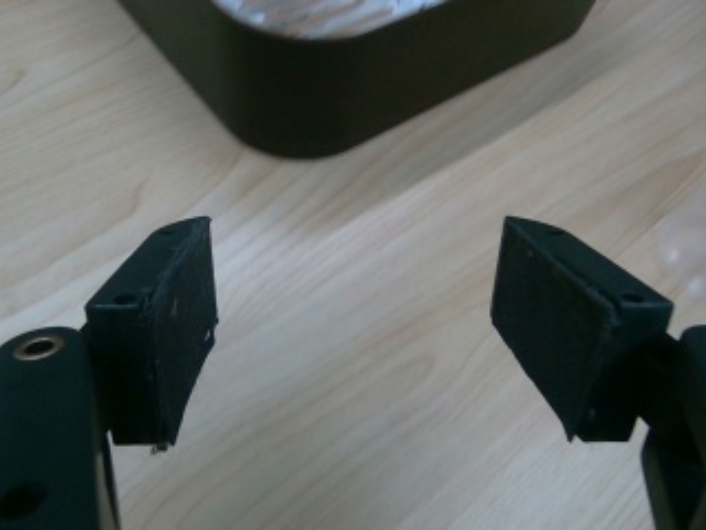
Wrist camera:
The spot at (82, 376) further away than the spot at (453, 168)? Return JSON. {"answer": false}
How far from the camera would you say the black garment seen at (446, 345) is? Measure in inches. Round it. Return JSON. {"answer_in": null}
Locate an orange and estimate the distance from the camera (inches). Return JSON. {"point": null, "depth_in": null}
From where this photo was taken, how far away is the dark tray seen at (354, 100)? Measure in inches. Round it. Return JSON. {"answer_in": 8}
